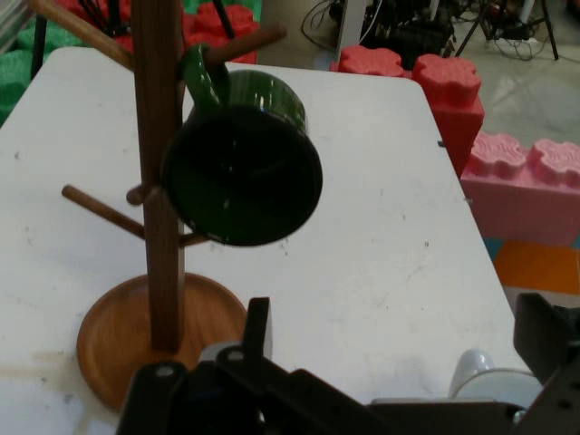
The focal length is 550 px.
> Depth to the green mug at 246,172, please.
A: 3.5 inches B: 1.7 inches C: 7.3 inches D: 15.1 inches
D
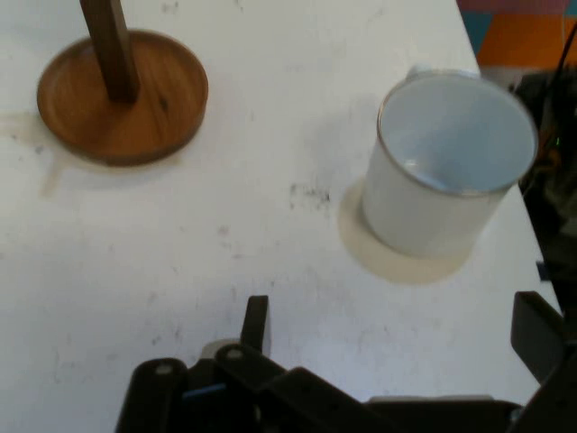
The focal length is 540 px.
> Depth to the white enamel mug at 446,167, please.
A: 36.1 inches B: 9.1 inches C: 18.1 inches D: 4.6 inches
C
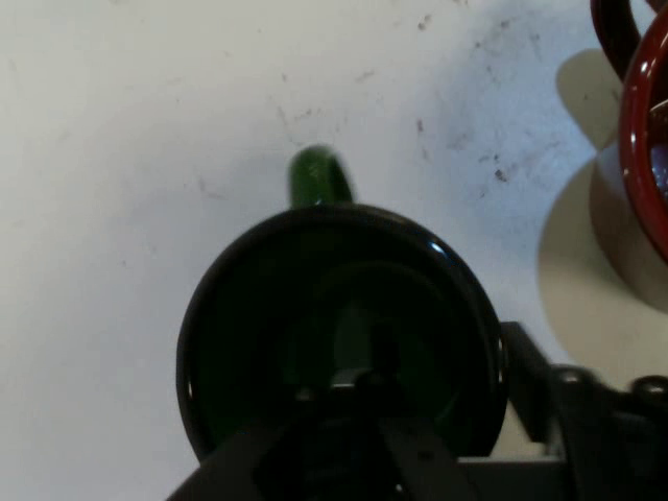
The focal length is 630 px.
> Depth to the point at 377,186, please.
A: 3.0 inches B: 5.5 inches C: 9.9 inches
C
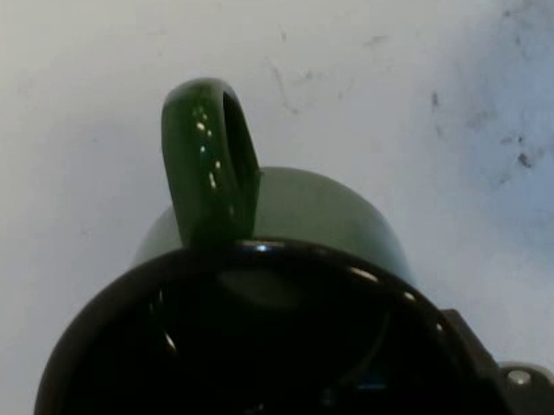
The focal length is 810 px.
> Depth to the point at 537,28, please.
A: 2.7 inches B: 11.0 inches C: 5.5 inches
B
